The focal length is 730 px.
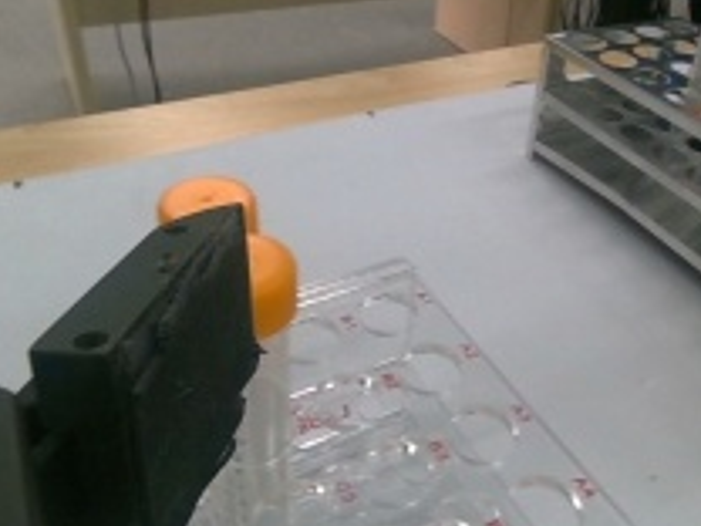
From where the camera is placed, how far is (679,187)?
1.036 ft

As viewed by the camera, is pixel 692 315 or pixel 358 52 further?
pixel 358 52

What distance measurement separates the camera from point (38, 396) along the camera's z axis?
70 mm

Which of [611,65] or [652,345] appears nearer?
[652,345]

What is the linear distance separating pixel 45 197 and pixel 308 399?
24.7cm

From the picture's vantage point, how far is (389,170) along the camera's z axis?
403 mm

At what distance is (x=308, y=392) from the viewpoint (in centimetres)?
18.7

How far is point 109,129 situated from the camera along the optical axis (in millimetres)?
474

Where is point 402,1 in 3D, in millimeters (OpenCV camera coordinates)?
(193, -946, 2613)

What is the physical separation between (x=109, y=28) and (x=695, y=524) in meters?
1.501

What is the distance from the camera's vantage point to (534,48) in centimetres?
60.3

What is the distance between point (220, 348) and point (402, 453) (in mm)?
97

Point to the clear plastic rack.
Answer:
[449, 477]

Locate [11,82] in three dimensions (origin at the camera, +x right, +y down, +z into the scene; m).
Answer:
(-0.903, -0.489, 2.071)

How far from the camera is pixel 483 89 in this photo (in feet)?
1.752

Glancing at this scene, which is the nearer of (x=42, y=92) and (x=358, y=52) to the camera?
(x=42, y=92)

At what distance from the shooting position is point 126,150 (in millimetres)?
457
